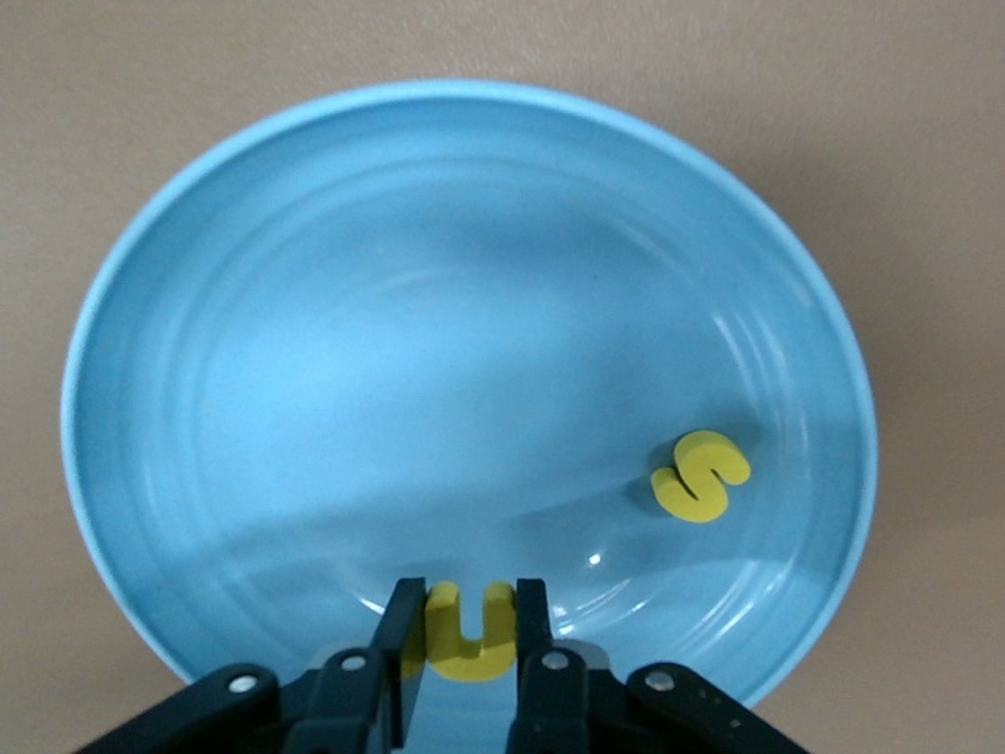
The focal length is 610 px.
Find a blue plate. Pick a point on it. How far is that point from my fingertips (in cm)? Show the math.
Where the fingertips would meet: pixel (469, 614), depth: about 16.4 cm
Blue plate: pixel (410, 336), depth: about 15.5 cm
Ahead = object depth - fingertip depth = 15.5 - 16.4 = -0.9 cm
Right of the fingertips: about -1.4 cm
Down from the fingertips: about -7.4 cm
Distance = sqrt(ahead^2 + right^2 + down^2) = sqrt((-0.9)^2 + (-1.4)^2 + (-7.4)^2) = 7.6 cm
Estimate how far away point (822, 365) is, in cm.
13.7
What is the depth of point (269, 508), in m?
0.172
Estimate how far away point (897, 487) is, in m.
0.173
